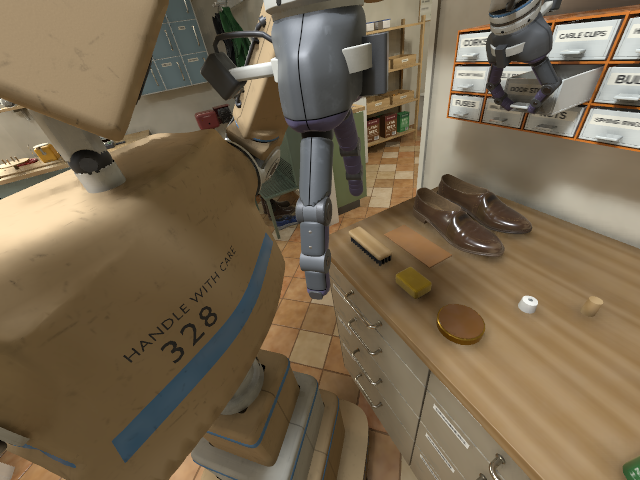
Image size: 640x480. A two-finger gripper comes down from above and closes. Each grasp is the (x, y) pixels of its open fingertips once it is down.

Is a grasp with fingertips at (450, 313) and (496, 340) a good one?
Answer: No

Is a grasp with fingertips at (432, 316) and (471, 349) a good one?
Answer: Yes

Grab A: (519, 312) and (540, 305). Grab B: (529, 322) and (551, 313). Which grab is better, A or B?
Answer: A

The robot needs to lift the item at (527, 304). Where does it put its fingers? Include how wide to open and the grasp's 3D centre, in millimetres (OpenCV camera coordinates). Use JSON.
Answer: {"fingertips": [[513, 300], [542, 312]], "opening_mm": 50, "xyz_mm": [424, 136, 548]}

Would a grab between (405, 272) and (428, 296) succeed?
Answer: Yes

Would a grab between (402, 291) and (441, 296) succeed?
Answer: No

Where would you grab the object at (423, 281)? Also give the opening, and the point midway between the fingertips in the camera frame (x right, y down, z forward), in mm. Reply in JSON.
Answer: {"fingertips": [[405, 300], [434, 284]], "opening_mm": 85, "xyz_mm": [230, 119, 612]}

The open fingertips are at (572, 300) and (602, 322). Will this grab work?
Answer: Yes

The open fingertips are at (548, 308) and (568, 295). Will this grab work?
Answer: No

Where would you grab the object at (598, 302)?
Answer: [[575, 303], [603, 316]]

